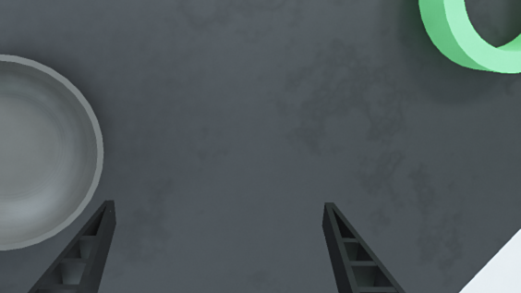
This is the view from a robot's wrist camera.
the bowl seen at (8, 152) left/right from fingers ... Left 11 cm.
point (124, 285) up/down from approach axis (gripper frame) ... Down 12 cm.
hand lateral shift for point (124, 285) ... Left 6 cm.
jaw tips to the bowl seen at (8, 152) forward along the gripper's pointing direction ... 10 cm.
